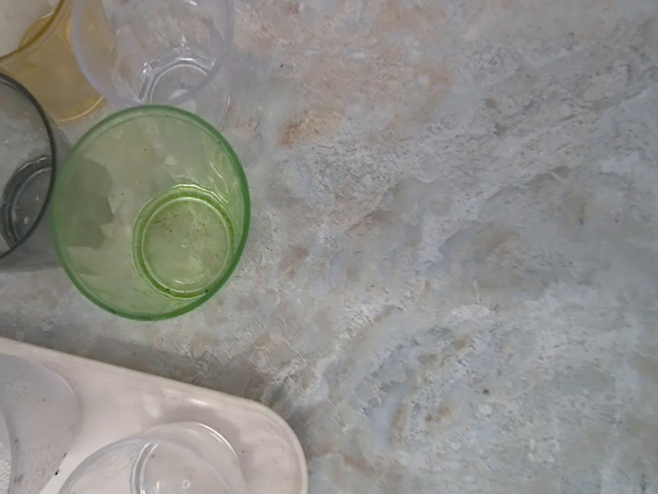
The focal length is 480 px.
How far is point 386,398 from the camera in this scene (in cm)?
24.4

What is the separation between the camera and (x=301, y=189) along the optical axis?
0.254 meters

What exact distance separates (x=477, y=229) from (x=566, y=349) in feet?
0.222

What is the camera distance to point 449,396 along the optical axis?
247 millimetres

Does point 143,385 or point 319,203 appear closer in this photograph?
point 143,385

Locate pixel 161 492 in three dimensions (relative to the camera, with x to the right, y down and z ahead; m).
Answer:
(-0.084, 0.115, 0.219)

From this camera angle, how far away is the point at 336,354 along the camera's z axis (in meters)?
0.244

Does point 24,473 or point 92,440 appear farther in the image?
point 92,440

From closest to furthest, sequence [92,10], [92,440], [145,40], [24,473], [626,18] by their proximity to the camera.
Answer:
[24,473] < [92,10] < [92,440] < [145,40] < [626,18]

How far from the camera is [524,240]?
262 mm

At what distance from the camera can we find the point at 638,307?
0.863 ft

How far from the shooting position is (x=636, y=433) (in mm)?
255

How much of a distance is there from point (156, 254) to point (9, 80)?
10.1cm

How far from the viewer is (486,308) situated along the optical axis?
25.5 centimetres

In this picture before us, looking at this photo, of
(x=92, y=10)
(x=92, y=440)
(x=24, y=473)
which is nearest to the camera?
(x=24, y=473)

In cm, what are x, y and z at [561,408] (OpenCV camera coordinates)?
(10.7, 7.4, 25.2)

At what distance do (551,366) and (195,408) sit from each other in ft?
0.571

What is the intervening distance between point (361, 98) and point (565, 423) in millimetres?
179

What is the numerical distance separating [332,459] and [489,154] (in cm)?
16.3

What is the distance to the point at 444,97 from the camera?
268mm

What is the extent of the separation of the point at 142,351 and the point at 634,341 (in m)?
0.240

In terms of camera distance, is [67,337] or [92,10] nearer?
[92,10]

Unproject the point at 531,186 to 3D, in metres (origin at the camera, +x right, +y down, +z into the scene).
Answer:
(0.095, -0.026, 0.266)
